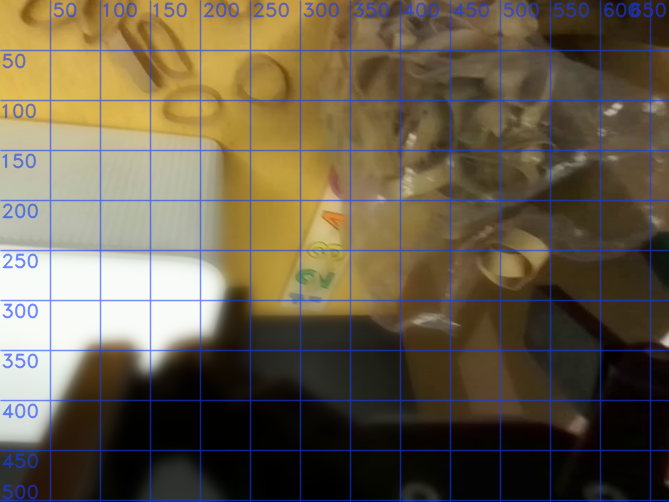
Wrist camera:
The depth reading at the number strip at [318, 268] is 22.3 inches.
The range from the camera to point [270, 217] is 20.4 inches.
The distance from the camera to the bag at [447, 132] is 8.5 inches.
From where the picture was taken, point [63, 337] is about 22.9 inches away.
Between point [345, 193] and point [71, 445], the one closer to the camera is point [71, 445].
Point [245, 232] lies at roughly 20.8 inches from the camera.
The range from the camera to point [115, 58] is 15.3 inches.
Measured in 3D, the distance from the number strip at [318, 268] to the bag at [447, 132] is 14.3 inches.
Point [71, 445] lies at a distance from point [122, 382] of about 0.8 inches.
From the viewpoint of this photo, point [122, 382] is 4.0 inches away.
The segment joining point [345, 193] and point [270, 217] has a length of 10.0 inches.
